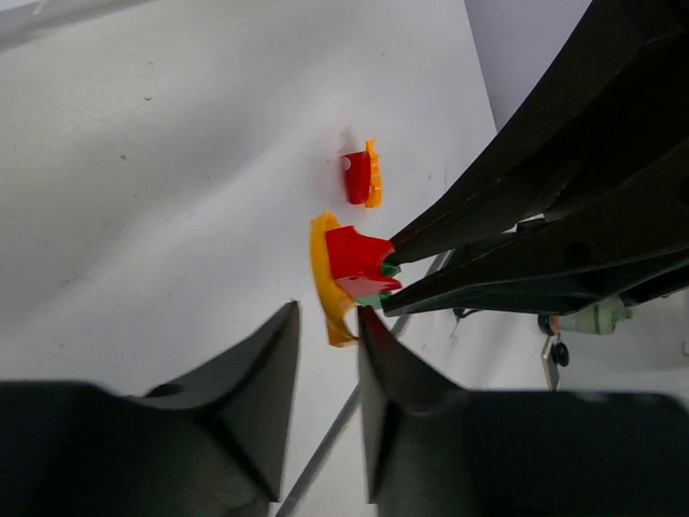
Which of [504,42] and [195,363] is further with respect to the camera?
[504,42]

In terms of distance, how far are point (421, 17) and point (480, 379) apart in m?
0.53

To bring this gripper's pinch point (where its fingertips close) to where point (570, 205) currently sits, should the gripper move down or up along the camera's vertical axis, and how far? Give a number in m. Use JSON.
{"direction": "up", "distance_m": 0.037}

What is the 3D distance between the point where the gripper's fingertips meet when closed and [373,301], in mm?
20

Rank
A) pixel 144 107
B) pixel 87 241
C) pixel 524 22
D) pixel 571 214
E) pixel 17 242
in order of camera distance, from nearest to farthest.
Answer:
1. pixel 571 214
2. pixel 17 242
3. pixel 87 241
4. pixel 144 107
5. pixel 524 22

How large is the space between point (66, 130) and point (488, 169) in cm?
21.9

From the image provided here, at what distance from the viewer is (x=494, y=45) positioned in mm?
685

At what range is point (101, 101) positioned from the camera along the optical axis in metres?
0.24

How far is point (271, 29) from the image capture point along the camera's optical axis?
339 millimetres

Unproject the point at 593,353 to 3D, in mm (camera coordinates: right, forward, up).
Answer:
(672, 1119, -248)

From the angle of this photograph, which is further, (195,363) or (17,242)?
(195,363)

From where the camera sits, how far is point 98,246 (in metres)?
0.24

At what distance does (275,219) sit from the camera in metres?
0.34

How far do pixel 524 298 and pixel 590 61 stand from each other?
89mm

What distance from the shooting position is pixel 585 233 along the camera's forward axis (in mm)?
115

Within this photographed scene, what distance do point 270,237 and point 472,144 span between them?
17.24 inches

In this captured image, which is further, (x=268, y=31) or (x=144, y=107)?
(x=268, y=31)

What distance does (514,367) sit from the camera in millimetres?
789

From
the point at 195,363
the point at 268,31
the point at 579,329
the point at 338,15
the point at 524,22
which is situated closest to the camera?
the point at 195,363

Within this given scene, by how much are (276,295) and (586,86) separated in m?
0.27

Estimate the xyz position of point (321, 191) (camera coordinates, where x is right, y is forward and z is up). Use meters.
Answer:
(-0.020, 0.381, 0.063)

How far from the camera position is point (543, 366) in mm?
943

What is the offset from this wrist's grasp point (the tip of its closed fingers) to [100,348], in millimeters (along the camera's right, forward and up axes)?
(-131, 87, -32)

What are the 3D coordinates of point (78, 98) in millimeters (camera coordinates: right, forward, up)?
(-146, 229, 90)

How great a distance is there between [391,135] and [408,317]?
0.21 m

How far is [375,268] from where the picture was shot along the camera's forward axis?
0.14 meters

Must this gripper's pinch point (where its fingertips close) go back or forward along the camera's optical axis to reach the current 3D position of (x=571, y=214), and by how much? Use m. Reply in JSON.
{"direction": "back", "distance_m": 0.031}
